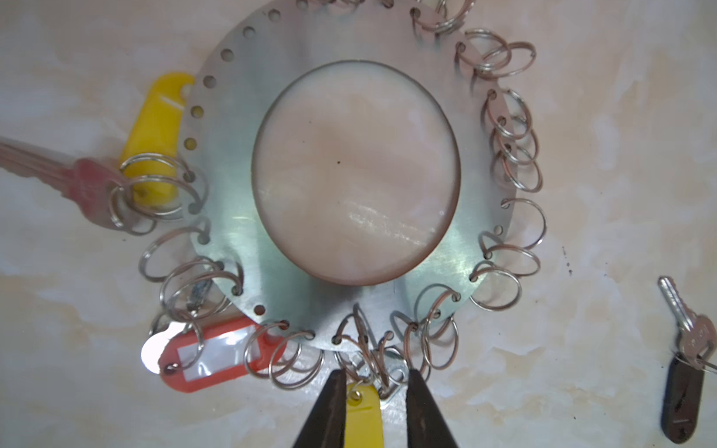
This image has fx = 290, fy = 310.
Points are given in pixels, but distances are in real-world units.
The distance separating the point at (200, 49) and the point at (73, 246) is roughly 8.5 cm.
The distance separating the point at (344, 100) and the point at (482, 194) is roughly 7.3 cm.
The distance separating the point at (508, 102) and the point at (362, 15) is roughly 7.3 cm.
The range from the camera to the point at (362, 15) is 11.8 cm.
